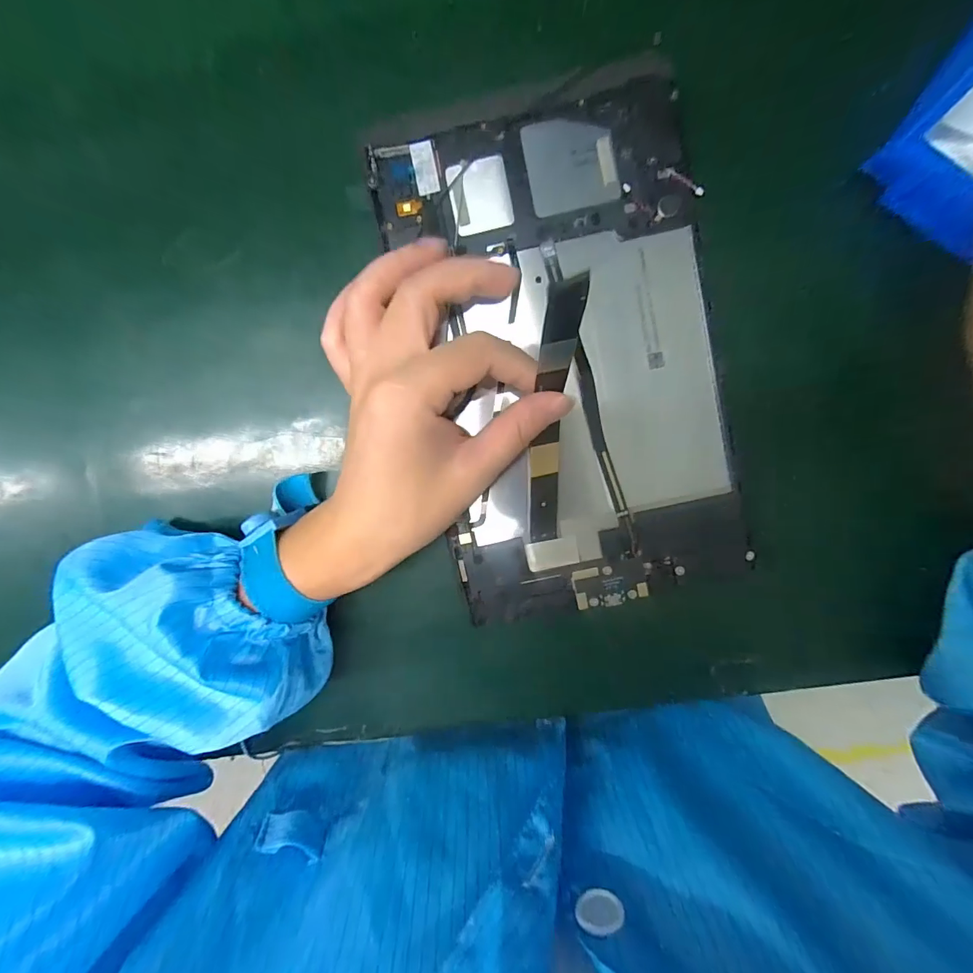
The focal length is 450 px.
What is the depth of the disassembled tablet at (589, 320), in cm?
22.3
